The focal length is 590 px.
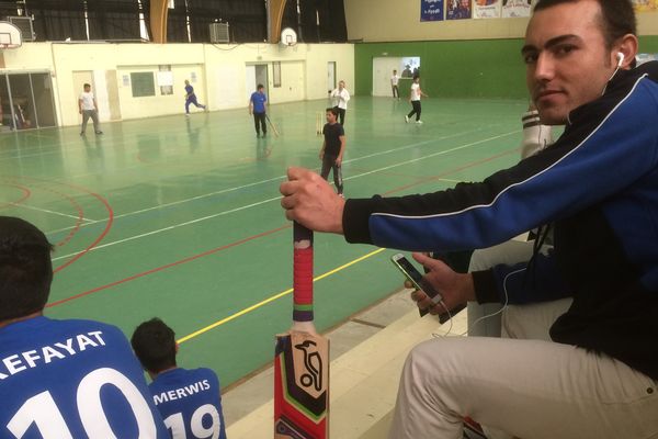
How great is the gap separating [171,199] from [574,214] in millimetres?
9961

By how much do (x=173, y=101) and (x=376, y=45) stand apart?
44.9 ft

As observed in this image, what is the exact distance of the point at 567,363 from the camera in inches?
68.3

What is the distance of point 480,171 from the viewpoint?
13.0m

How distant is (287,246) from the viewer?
815 cm

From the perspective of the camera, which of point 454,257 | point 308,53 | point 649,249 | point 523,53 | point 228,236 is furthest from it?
point 308,53

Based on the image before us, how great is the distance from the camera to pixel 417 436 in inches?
69.2

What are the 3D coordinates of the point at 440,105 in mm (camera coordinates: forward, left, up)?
(29094, -5528, 5637)

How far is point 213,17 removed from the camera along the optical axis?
29781mm

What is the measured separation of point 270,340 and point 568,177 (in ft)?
13.9

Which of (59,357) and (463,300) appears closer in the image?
(59,357)

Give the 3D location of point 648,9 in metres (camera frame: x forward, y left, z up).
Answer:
(27.36, -14.93, 9.81)

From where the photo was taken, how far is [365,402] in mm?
3369

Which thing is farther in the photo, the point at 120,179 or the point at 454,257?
the point at 120,179

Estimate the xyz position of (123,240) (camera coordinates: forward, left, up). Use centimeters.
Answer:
(855, 300, -31)

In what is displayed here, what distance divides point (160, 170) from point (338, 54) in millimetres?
23673

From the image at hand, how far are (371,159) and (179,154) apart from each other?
17.2 feet

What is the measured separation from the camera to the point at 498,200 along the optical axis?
63.8 inches

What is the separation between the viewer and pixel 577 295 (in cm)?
179

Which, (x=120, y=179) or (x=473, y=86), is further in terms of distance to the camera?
(x=473, y=86)

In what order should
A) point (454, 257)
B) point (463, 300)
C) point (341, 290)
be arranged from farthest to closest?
point (341, 290), point (454, 257), point (463, 300)

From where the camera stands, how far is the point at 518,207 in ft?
5.32

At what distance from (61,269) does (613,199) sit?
7118 millimetres
